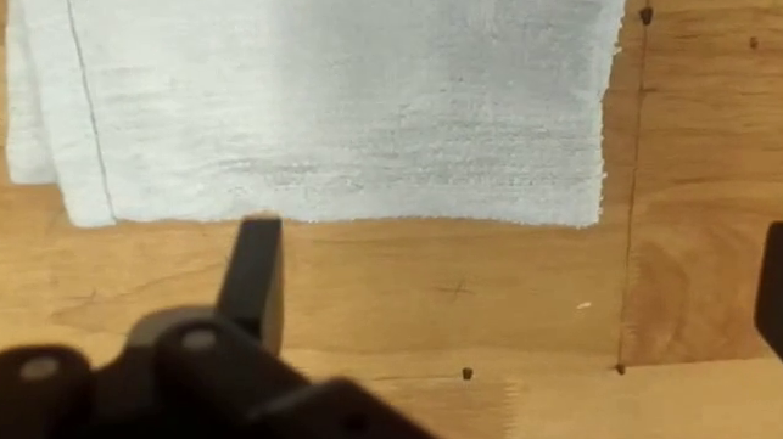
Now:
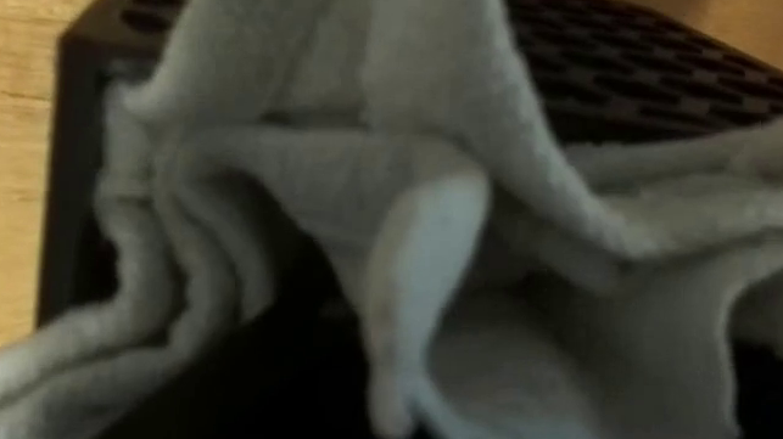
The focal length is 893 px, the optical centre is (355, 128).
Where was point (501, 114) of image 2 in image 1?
out of view
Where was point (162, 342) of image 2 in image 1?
on the gripper
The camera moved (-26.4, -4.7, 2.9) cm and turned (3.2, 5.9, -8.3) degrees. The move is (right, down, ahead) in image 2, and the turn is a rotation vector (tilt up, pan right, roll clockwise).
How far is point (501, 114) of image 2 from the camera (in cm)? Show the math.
Same point in image 1: out of view, so can't triangulate
Depth ≈ 9.1 cm
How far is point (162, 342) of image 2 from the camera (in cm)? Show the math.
Same point in image 1: it moves with the camera, so can't triangulate
Depth ≈ 11.2 cm
